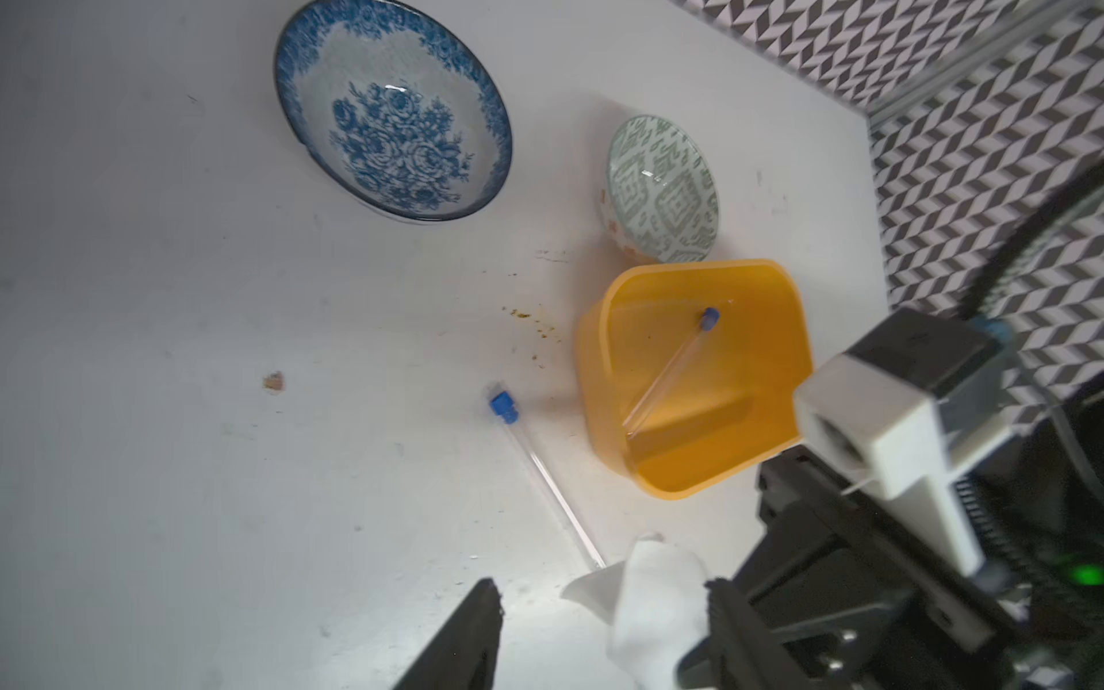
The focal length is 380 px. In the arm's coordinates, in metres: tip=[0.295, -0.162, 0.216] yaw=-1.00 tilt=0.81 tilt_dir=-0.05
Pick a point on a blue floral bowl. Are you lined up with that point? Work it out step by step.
Blue floral bowl: at (393, 104)
Spot straight below the gripper: (428, 488)
Gap right in the image: about -0.042 m
Gap up in the image: about 0.236 m
Image right, in the arm's axes = (cos(yaw), sin(yaw)) = (cos(-1.00), sin(-1.00)) = (0.540, -0.841)
Image up, in the arm's axes = (-sin(yaw), cos(yaw)) = (0.841, 0.540)
Move = gap right * image right + gap up * image up = -0.042 * (0.540, -0.841) + 0.236 * (0.841, 0.540) = (0.176, 0.163) m
Goal = tip + move = (0.295, -0.162) + (0.176, 0.163) = (0.471, 0.001) m
Length of the move = sqrt(0.176^2 + 0.163^2) = 0.240 m
Lined up (within 0.02 m)? 0.240 >= 0.02, so no
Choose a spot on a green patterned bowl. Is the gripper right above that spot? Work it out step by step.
Green patterned bowl: at (657, 202)
Spot straight below the gripper: (428, 488)
Gap right in the image: about 0.189 m
Gap up in the image: about 0.241 m
Image right, in the arm's axes = (cos(yaw), sin(yaw)) = (cos(-1.00), sin(-1.00)) = (0.540, -0.841)
Image up, in the arm's axes = (-sin(yaw), cos(yaw)) = (0.841, 0.540)
Move = gap right * image right + gap up * image up = 0.189 * (0.540, -0.841) + 0.241 * (0.841, 0.540) = (0.305, -0.029) m
Goal = tip + move = (0.295, -0.162) + (0.305, -0.029) = (0.600, -0.191) m
Length of the move = sqrt(0.305^2 + (-0.029)^2) = 0.306 m
Lined up (within 0.02 m)? 0.306 >= 0.02, so no
